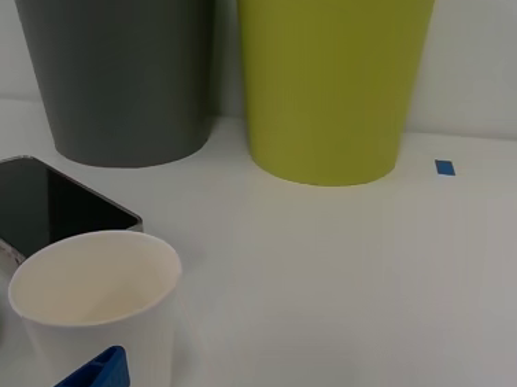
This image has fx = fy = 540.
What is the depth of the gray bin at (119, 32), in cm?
47.6
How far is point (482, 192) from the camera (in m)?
0.535
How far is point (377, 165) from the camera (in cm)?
53.5
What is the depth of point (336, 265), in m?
0.404
